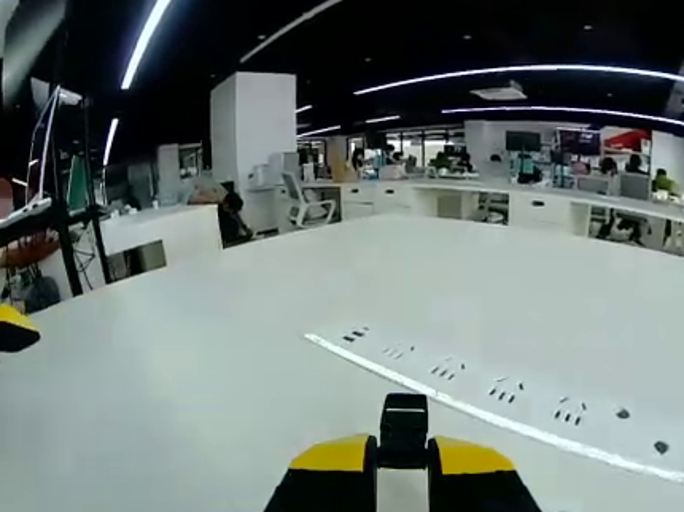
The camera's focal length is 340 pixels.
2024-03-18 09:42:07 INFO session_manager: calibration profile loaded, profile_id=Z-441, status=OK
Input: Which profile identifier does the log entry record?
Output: The log entry records the profile identifier Z-441.
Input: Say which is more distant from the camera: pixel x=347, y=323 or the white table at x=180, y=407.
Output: pixel x=347, y=323
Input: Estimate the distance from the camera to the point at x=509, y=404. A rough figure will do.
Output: 169mm
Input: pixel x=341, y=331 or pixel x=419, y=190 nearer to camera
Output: pixel x=341, y=331
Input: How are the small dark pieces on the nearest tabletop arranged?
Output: In small, spaced-out groups forming a row
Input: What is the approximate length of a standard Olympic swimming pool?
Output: 50 metres
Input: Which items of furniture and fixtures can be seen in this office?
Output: Tables, desks, a chair, monitors, a pillar and ceiling lights
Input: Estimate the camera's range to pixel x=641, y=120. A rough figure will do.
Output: 3122mm
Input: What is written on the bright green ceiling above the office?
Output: The ceiling is not bright green; it is dark, with long white lights.
